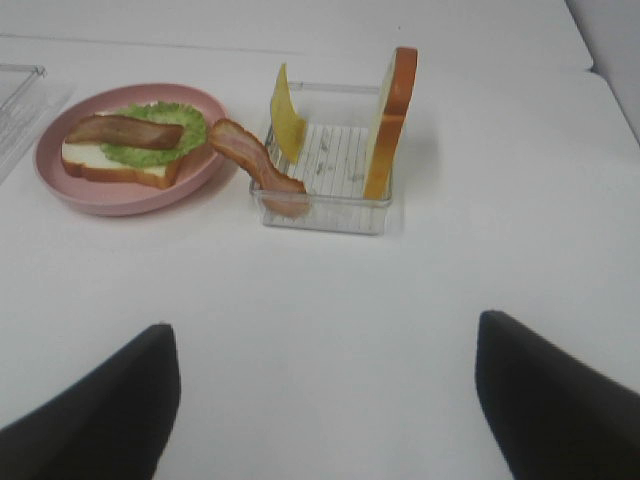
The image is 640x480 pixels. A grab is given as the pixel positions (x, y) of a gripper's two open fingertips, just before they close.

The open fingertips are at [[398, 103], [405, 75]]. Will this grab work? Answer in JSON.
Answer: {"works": false, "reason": "finger_hits_object"}

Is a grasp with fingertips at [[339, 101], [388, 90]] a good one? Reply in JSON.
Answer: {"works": false, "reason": "finger_hits_object"}

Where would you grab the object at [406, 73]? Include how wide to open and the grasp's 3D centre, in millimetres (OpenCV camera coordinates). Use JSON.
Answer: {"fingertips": [[353, 123], [435, 104]], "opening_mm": 82, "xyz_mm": [68, -98, 454]}

